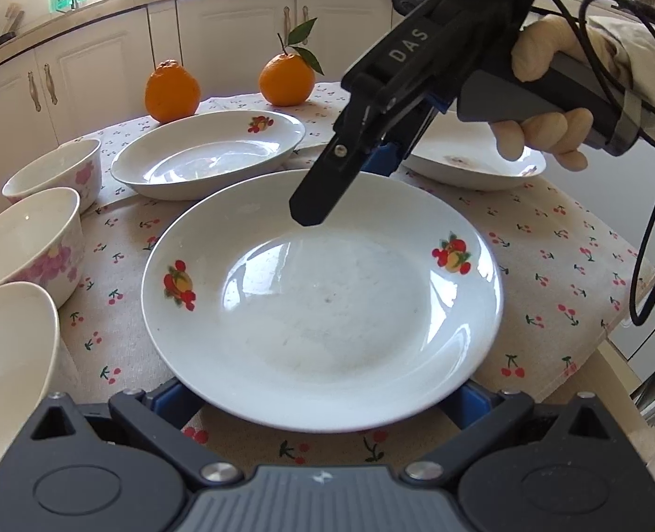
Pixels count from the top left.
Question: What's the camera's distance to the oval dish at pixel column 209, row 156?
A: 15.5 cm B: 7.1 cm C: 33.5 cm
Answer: C

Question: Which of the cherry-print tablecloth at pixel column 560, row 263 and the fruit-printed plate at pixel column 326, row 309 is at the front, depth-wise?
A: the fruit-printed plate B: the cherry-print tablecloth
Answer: A

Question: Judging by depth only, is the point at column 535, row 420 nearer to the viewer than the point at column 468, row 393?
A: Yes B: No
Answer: A

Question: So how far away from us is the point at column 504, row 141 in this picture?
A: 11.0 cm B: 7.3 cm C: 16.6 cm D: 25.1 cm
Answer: C

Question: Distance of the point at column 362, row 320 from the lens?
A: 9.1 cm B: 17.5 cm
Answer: B

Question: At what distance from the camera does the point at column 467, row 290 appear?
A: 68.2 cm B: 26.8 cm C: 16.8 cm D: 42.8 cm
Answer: C

